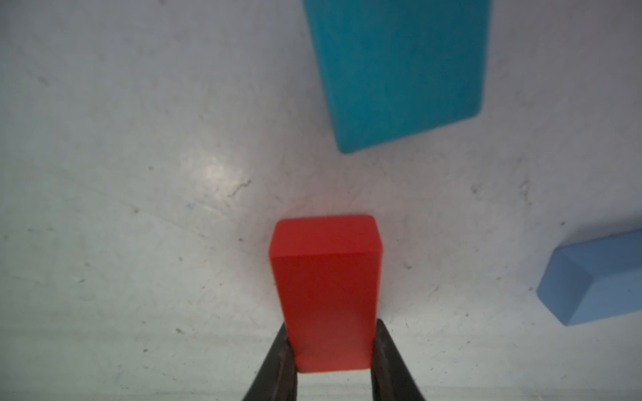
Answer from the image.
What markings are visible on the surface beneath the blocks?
Small dark specks and scuffs

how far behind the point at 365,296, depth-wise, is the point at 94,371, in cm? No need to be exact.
~3 cm

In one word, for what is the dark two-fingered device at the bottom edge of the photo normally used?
Gripping

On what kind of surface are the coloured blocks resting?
A pale, greyish flat surface

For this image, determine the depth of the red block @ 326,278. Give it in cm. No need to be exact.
~6 cm

